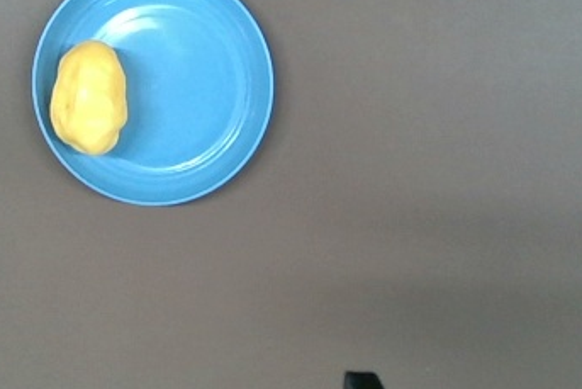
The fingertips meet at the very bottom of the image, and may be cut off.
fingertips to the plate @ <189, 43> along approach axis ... 0.398 meters.
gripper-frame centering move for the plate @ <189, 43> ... 0.006 meters right; 0.101 meters up.
